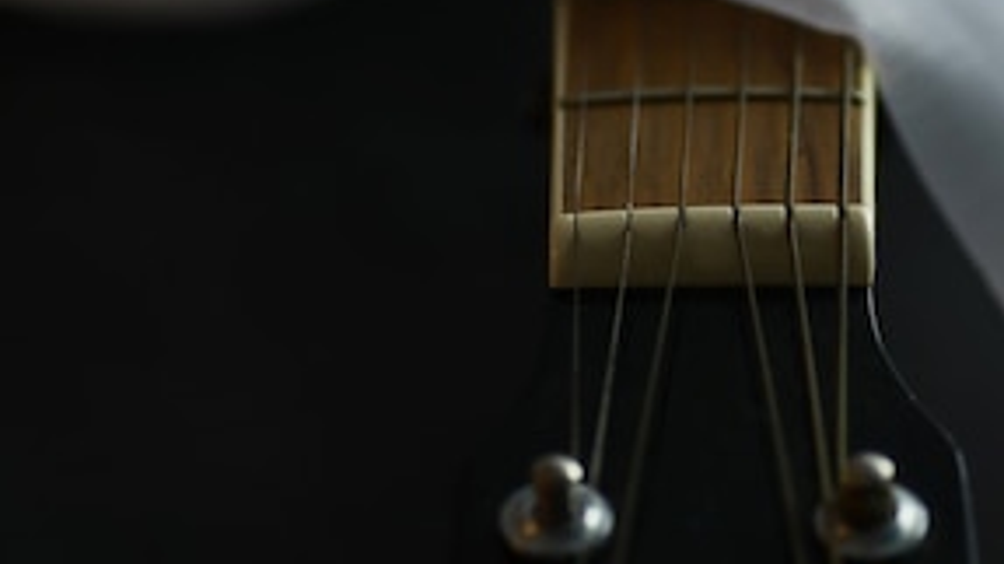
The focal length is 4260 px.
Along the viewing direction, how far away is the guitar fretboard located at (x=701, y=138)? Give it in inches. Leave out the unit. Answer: 24.6
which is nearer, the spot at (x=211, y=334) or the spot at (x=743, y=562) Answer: spot at (x=743, y=562)
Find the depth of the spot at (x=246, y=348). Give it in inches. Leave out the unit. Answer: 26.5
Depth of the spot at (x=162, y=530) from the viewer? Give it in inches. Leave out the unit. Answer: 25.3
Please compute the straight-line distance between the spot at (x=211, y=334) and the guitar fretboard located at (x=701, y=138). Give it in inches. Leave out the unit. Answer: 4.0
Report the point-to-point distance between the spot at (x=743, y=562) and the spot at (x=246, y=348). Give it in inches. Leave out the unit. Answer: 6.3
